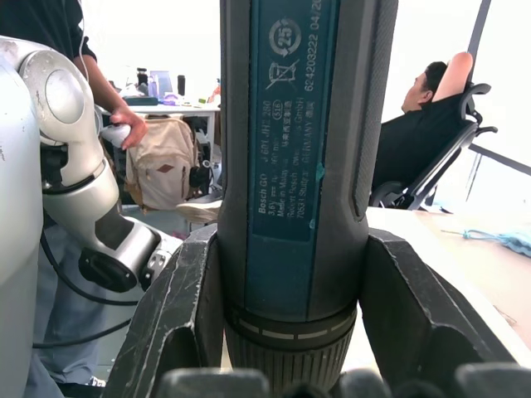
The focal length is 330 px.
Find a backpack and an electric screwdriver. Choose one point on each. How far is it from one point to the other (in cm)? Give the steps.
Backpack: pixel (159, 165), depth ≈ 124.7 cm
Electric screwdriver: pixel (304, 70), depth ≈ 6.0 cm
Offset across the image ≈ 43.2 cm
Depth offset = 124.7 - 6.0 = 118.7 cm
Distance = √(offset across the image² + depth offset²) = √(43.2² + 118.7²) = 126.3 cm
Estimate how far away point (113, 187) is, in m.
0.320
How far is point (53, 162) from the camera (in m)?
0.264
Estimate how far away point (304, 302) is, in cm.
7.7
